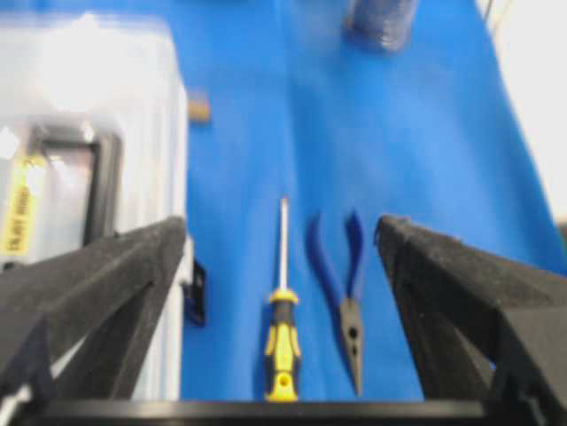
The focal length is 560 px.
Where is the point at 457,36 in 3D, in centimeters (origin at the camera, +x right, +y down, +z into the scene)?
(19.2, -17.9, 58.5)

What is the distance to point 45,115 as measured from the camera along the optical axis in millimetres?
365

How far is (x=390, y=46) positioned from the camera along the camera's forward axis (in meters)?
0.57

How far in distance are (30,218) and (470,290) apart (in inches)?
11.35

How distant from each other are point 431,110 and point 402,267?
422 mm

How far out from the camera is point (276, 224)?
461 mm

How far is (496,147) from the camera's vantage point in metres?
0.52

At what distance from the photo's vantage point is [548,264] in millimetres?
464

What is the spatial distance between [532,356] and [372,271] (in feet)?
1.19

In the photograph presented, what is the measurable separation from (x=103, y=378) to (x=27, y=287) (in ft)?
0.11

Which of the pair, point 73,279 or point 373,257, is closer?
point 73,279

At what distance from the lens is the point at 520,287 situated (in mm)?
102

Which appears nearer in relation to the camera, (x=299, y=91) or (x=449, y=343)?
(x=449, y=343)

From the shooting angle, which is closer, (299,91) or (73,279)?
(73,279)

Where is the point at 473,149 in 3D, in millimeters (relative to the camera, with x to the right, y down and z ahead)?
(183, -55, 515)

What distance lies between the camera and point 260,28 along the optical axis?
0.57m

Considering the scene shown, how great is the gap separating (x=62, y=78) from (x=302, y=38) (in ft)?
0.88

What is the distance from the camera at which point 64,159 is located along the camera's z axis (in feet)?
1.16

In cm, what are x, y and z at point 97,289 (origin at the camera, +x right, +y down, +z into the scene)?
(-3.4, 1.5, 10.8)

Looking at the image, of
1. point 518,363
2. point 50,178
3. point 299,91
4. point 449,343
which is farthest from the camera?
point 299,91

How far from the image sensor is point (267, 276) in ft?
1.43

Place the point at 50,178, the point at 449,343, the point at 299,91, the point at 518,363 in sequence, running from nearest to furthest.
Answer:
the point at 518,363 < the point at 449,343 < the point at 50,178 < the point at 299,91

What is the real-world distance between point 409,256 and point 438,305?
0.02m
